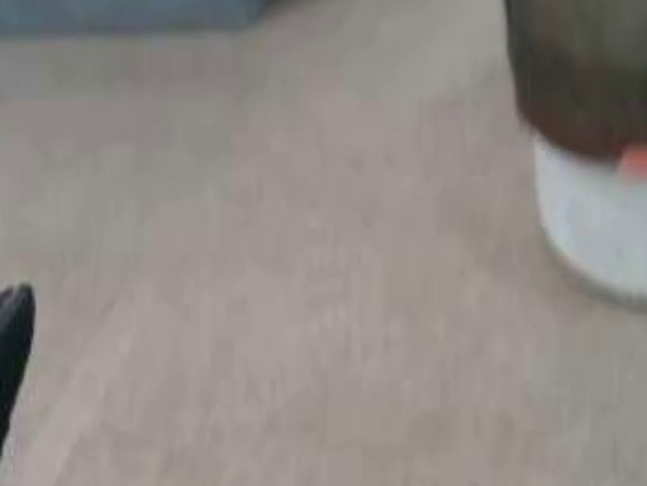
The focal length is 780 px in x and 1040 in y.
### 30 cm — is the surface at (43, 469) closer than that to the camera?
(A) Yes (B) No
B

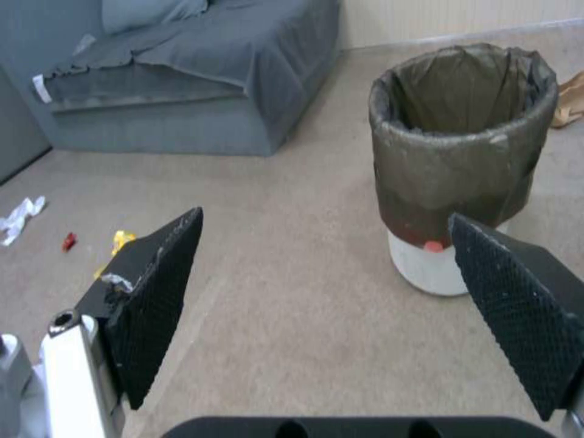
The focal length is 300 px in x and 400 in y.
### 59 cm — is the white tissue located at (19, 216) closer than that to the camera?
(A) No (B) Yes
A

